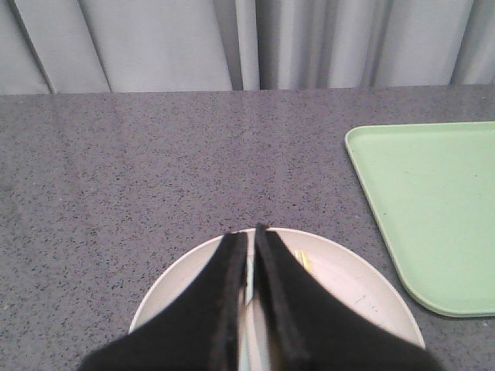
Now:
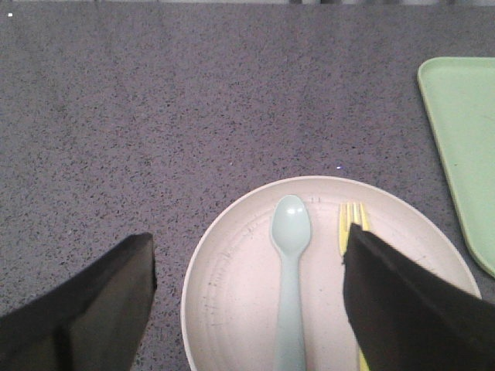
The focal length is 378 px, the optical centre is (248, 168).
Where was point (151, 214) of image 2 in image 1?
[95, 282]
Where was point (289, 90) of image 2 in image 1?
[233, 160]
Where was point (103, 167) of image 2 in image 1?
[47, 240]
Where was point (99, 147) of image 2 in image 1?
[44, 221]
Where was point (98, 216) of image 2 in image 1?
[38, 289]
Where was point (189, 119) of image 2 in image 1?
[137, 190]
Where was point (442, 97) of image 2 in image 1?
[368, 159]
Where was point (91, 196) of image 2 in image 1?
[32, 269]
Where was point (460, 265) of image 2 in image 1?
[395, 299]
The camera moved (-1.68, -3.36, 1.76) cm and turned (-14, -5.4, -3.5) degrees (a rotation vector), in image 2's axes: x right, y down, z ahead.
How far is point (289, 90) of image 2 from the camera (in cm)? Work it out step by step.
Same point in image 1: (233, 160)
Lens distortion: small
With the camera's turn undone = (233, 160) rotated by (14, 5.4, 3.5) degrees = (272, 65)
Disparity in y = 65 - 90 = -25 px
Pixels from centre = 65 - 168 = -103 px
Depth = (focal length * move down - pixels from centre * move ahead) / disparity = (378 * (-3.36) - (-103) * 1.76) / (-25) = (-1270.08 - (-181.28)) / (-25) = -1088.8 / (-25) = 43.6 cm
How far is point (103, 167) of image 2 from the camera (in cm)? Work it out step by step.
Same point in image 1: (47, 240)
Lens distortion: small
With the camera's turn undone = (47, 240) rotated by (14, 5.4, 3.5) degrees = (92, 135)
Disparity in y = 135 - 167 = -32 px
Pixels from centre = 135 - 168 = -33 px
Depth = (focal length * move down - pixels from centre * move ahead) / disparity = (378 * (-3.36) - (-33) * 1.76) / (-32) = (-1270.08 - (-58.08)) / (-32) = -1212 / (-32) = 37.9 cm
